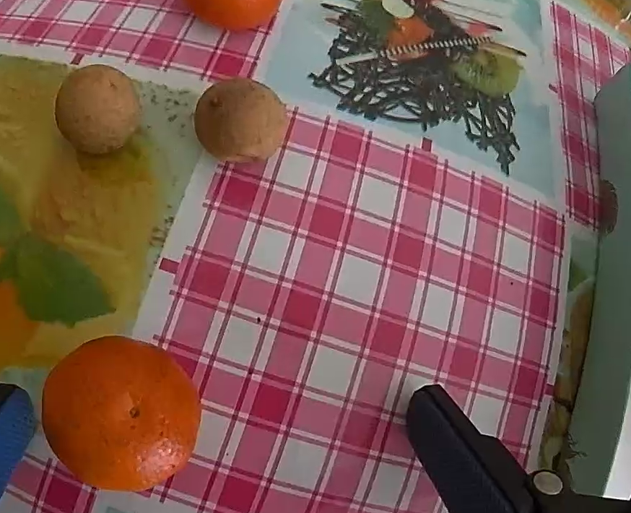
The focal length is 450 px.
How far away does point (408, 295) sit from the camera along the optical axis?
0.12 meters

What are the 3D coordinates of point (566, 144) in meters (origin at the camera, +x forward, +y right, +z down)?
(0.157, 0.105, -0.044)

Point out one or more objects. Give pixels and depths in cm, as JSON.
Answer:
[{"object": "pink checked worktop", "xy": [364, 272], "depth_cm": 12.4}, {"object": "round orange tangerine", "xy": [123, 410], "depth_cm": 7.7}]

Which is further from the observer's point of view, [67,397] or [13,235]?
[13,235]

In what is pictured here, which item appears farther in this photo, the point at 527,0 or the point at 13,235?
the point at 527,0

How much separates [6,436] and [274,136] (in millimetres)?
99

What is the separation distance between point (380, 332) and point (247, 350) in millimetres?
37

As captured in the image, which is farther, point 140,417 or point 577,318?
point 577,318

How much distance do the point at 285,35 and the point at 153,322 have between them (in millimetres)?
106

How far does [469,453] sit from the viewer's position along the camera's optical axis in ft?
0.27

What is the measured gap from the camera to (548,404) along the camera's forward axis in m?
0.13

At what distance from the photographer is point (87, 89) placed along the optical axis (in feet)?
0.33

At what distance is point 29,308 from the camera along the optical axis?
0.10 metres

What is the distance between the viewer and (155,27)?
0.13 meters

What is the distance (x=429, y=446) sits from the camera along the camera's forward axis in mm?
100

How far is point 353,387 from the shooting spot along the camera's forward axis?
11.5cm

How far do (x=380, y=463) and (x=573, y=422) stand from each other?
0.221 feet

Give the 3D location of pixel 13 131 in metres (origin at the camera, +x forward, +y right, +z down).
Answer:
(0.114, -0.095, -0.042)
